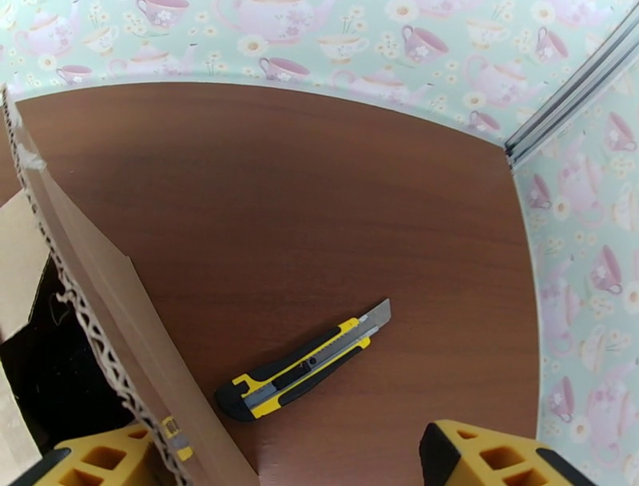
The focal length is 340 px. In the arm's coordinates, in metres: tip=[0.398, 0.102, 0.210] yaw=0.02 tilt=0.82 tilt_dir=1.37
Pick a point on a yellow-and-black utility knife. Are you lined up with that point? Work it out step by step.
Yellow-and-black utility knife: pixel (307, 370)
Where the gripper would land if lowered vertically: (261, 396)
Gap right in the image ≈ 0.039 m
Gap up in the image ≈ 0.022 m
Image right, in the arm's axes = (cos(yaw), sin(yaw)) = (cos(0.02), sin(0.02)) = (1.000, 0.020)
Image up, in the arm's axes = (-sin(yaw), cos(yaw)) = (-0.020, 1.000)
Move = gap right × image right + gap up × image up = 0.039 × (1.000, 0.020) + 0.022 × (-0.020, 1.000) = (0.039, 0.023) m
New position = tip + move = (0.398, 0.102) + (0.039, 0.023) = (0.437, 0.125) m
Length of the move = √(0.039² + 0.023²) = 0.045 m
Lined up (within 0.02 m)? 0.045 ≥ 0.02, so no
